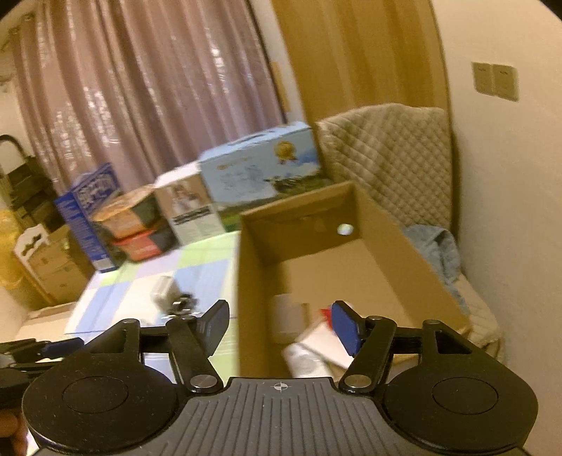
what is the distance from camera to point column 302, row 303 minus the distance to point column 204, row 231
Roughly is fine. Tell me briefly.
Estimated -248 millimeters.
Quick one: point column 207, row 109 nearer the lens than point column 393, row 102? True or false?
False.
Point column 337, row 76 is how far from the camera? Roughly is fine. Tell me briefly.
Approximately 614 millimeters.
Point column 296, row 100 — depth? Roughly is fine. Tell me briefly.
Around 731 millimeters.
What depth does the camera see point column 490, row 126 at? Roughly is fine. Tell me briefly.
Approximately 503 millimeters.
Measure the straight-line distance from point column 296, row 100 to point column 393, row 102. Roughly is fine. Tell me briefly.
I'd say 298 millimeters.
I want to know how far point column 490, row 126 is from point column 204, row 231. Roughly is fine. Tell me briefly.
Looks like 859 millimeters.
